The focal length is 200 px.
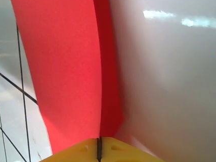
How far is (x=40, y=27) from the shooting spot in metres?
0.14

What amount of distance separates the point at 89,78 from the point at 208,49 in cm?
6.0

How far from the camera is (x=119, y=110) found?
4.00 inches

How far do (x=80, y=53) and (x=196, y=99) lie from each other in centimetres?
6.2

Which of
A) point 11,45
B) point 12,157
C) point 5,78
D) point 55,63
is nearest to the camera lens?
point 55,63

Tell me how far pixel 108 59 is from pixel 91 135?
0.05 m

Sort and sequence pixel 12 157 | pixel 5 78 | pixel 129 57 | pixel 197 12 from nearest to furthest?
pixel 197 12
pixel 129 57
pixel 5 78
pixel 12 157

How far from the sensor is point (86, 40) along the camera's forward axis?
10.2 cm

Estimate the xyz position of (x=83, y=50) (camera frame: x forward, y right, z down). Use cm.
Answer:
(10.6, -1.3, -1.7)

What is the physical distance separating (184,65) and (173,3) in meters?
0.02

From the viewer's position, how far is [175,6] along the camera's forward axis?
73 mm

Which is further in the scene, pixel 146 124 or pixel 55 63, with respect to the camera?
pixel 55 63

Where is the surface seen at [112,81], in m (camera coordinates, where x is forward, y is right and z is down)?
(0.098, 0.002, 0.000)

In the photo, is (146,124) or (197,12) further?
(146,124)

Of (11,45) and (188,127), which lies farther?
(11,45)

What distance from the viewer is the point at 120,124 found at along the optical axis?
103 millimetres

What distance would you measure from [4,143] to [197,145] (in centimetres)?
31.2

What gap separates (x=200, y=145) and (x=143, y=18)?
5.5 cm

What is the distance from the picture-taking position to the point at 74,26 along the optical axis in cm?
10.7

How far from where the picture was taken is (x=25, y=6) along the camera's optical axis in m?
0.14

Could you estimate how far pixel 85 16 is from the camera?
9.8 centimetres

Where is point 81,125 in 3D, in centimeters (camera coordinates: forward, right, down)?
(12.7, -1.7, 2.8)

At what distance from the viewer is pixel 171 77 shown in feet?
0.27
